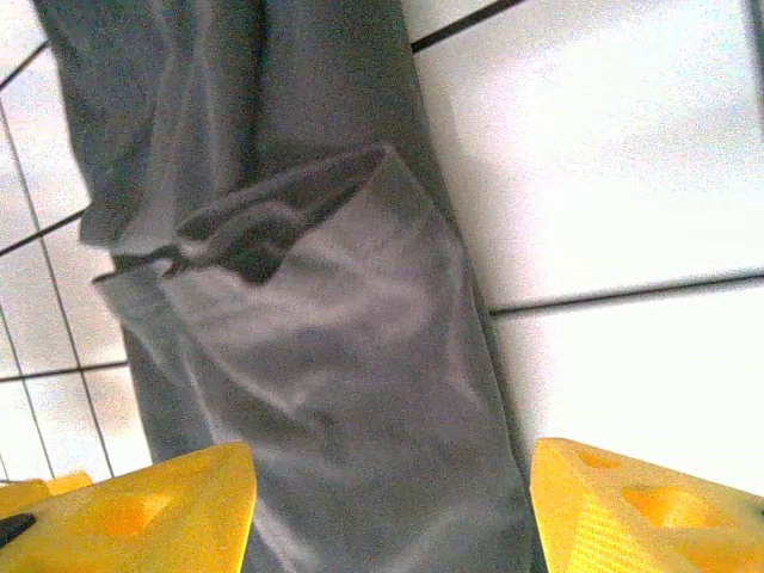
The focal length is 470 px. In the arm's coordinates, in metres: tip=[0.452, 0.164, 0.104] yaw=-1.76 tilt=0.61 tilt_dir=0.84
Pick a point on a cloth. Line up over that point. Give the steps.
Cloth: at (290, 293)
Spot straight below the gripper: (520, 347)
Error right in the picture ≈ -0.067 m
Error up in the picture ≈ 0.022 m
Picture right, in the arm's axes = (cos(yaw), sin(yaw)) = (cos(-1.76), sin(-1.76)) = (-0.188, -0.982)
Picture up, in the arm's axes = (-sin(yaw), cos(yaw)) = (0.982, -0.188)
Move = error right × picture right + error up × picture up = -0.067 × (-0.188, -0.982) + 0.022 × (0.982, -0.188) = (0.034, 0.062) m
New position = tip + move = (0.452, 0.164) + (0.034, 0.062) = (0.486, 0.226) m
Distance to move = √(0.034² + 0.062²) = 0.071 m
Lined up before moving (within 0.02 m)? 0.071 ≥ 0.02, so no
